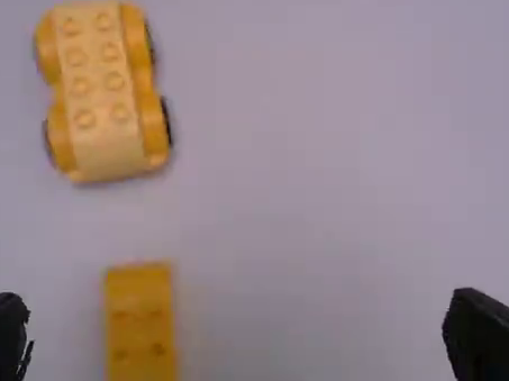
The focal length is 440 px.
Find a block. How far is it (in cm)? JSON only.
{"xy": [141, 332], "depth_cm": 20.8}
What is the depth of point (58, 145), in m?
0.21
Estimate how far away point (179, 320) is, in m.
0.23
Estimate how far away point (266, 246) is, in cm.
24.7
